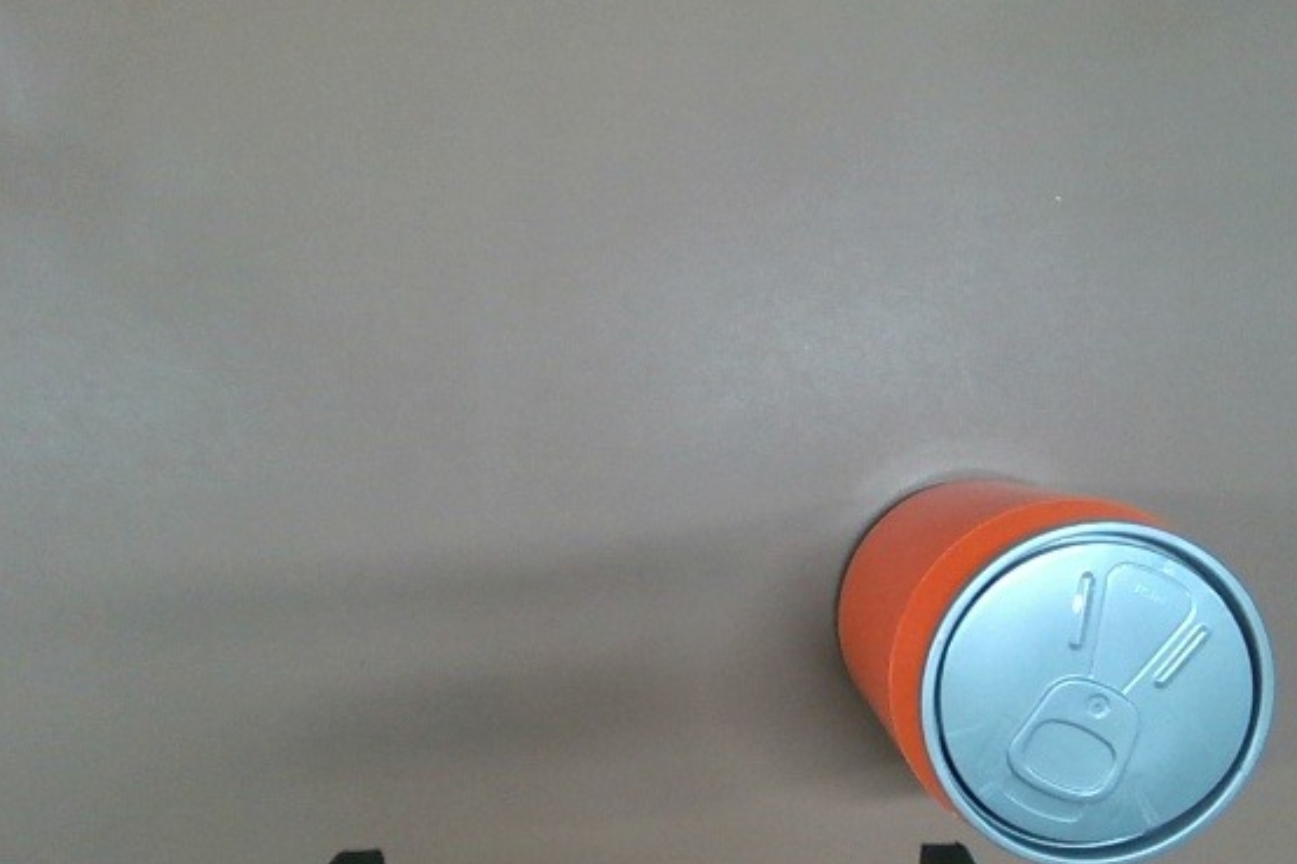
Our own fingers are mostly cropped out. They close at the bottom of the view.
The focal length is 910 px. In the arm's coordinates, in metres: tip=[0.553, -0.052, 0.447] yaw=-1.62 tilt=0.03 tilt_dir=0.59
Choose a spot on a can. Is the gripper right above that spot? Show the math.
Can: pixel (1061, 661)
Going straight down, the gripper lands at: (704, 557)
Error right in the picture ≈ 0.167 m
Error up in the picture ≈ -0.026 m
Picture right, in the arm's axes = (cos(yaw), sin(yaw)) = (cos(-1.62), sin(-1.62)) = (-0.049, -0.999)
Picture up, in the arm's axes = (-sin(yaw), cos(yaw)) = (0.999, -0.049)
Move = error right · picture right + error up · picture up = 0.167 · (-0.049, -0.999) + (-0.026) · (0.999, -0.049) = (-0.034, -0.166) m
New position = tip + move = (0.553, -0.052) + (-0.034, -0.166) = (0.519, -0.218) m
Length of the move = √((-0.034)² + (-0.166)²) = 0.169 m
Lined up (within 0.02 m)? 0.169 ≥ 0.02, so no
